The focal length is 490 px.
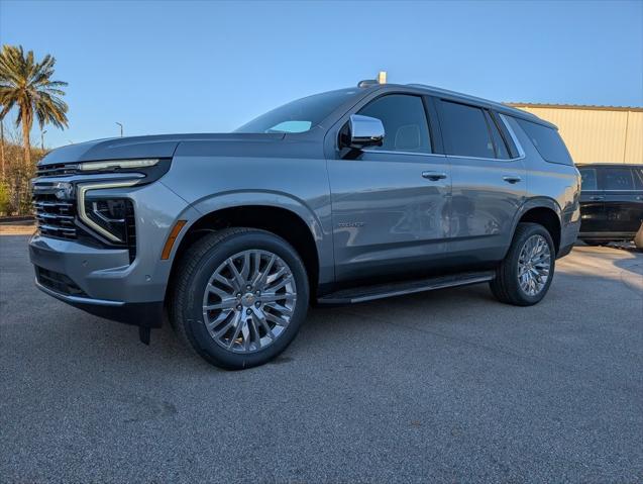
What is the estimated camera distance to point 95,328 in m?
3.73

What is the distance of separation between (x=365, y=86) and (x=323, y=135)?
2.56 feet

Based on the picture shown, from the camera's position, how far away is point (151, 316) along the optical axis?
8.95 ft

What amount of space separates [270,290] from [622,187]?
898 cm

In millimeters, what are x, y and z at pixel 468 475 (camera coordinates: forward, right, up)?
(1981, 594, -940)

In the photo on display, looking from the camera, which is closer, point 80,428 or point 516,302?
point 80,428

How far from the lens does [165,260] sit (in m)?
2.71

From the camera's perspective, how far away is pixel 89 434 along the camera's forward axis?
2.21 metres

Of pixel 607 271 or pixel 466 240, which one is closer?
pixel 466 240

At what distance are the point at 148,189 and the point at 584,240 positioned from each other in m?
9.35

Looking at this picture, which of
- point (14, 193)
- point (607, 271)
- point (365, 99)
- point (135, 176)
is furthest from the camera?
point (14, 193)

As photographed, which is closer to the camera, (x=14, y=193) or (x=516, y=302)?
(x=516, y=302)

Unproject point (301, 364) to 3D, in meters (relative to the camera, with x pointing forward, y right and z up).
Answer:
(3.14, -0.13, -0.78)

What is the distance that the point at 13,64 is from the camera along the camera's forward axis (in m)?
29.7

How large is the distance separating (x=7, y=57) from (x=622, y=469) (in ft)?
119

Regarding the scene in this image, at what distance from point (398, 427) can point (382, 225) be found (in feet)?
5.14

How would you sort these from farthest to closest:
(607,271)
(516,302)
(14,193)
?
(14,193) → (607,271) → (516,302)

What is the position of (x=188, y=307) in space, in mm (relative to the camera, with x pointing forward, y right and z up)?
(2787, -755, -372)

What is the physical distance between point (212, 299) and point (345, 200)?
43.6 inches

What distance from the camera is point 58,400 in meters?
2.54

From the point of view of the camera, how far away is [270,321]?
3141mm

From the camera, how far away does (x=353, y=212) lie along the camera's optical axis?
11.1 feet

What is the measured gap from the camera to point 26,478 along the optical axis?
1888 mm
